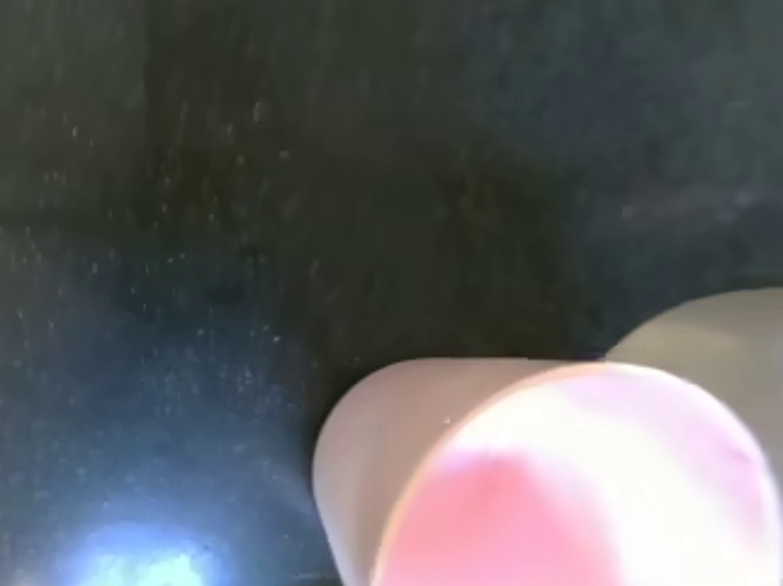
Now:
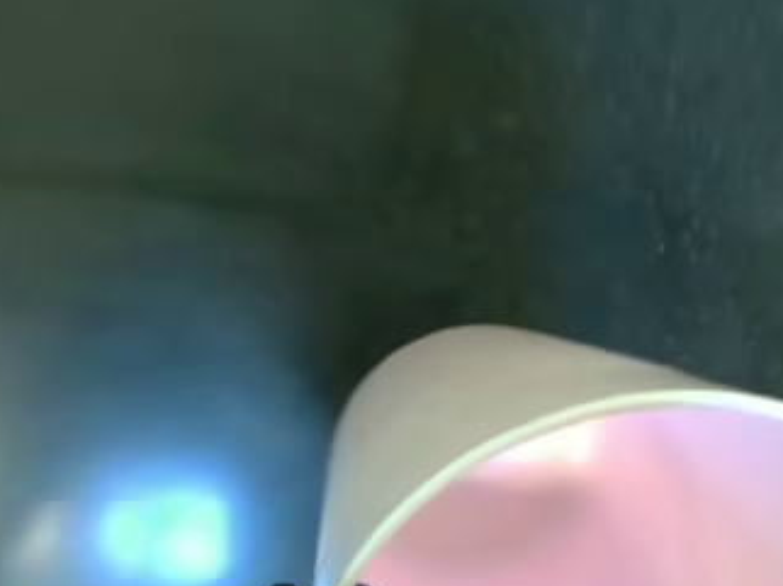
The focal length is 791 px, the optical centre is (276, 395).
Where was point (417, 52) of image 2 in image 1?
[157, 54]
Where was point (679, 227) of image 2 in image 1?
[455, 194]
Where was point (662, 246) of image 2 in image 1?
[441, 214]
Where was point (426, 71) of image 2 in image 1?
[170, 71]
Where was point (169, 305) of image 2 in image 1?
out of view
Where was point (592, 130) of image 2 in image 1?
[348, 110]
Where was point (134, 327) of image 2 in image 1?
out of view
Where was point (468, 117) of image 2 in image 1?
[220, 111]
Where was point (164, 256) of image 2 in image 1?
out of view
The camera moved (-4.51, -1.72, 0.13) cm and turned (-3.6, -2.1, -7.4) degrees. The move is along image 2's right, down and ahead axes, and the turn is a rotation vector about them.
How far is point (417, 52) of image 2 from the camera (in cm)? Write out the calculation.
Match in image 1: (157, 54)
Lens distortion: small
Corrected for the turn = (157, 54) rotated by (3.6, 2.1, 7.4) degrees = (233, -16)
Shift in x = 233 − 417 = -184 px
Pixels from centre = 233 − 276 = -43 px
Depth = (focal length × move right − pixels from centre × move ahead) / shift = (791 × (-4.51) − (-43) × 0.13) / (-184) = (-3567.41 − (-5.59)) / (-184) = -3561.82 / (-184) = 19.4 cm
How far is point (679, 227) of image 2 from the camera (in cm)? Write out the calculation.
Match in image 1: (455, 194)
Lens distortion: small
Corrected for the turn = (455, 194) rotated by (3.6, 2.1, 7.4) degrees = (518, 166)
Shift in x = 518 − 679 = -161 px
Pixels from centre = 518 − 276 = 242 px
Depth = (focal length × move right − pixels from centre × move ahead) / shift = (791 × (-4.51) − 242 × 0.13) / (-161) = (-3567.41 − 31.46) / (-161) = -3598.87 / (-161) = 22.4 cm
